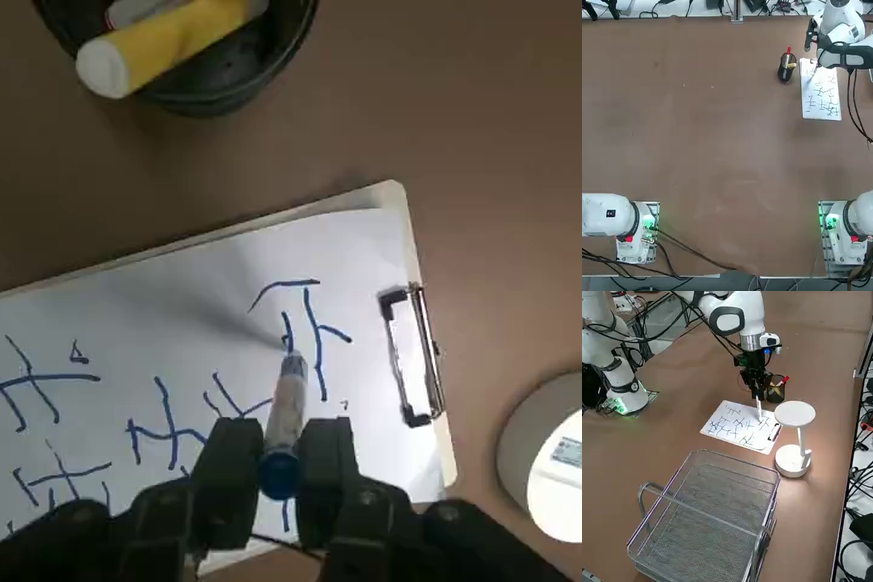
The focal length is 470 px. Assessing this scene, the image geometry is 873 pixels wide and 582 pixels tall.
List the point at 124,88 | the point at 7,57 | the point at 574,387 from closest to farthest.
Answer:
1. the point at 124,88
2. the point at 7,57
3. the point at 574,387

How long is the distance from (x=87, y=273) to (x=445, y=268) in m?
0.21

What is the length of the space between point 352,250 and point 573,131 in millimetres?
154

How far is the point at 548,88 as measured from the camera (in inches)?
10.45

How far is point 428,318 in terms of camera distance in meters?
0.29

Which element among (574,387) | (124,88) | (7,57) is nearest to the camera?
(124,88)

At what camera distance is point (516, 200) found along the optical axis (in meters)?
0.28

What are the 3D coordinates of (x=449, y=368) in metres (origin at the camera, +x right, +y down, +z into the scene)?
(0.105, 0.051, 0.306)

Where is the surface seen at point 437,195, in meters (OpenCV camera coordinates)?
(0.086, -0.056, 0.273)

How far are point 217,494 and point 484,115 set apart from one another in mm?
252

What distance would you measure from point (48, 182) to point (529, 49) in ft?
0.89

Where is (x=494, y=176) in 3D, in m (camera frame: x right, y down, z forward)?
(0.122, -0.069, 0.275)

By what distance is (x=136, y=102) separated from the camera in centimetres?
23.8

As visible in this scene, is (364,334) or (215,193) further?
(364,334)

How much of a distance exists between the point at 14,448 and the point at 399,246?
25.2cm

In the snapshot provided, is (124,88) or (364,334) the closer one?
(124,88)

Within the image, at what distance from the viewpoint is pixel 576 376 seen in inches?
12.45

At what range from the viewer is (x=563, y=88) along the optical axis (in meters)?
0.27

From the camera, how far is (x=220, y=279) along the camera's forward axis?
0.871ft

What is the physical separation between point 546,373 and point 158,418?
0.857 feet

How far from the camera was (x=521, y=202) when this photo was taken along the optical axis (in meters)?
0.28

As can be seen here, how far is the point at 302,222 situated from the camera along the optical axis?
263 millimetres

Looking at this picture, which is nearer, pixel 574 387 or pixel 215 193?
pixel 215 193
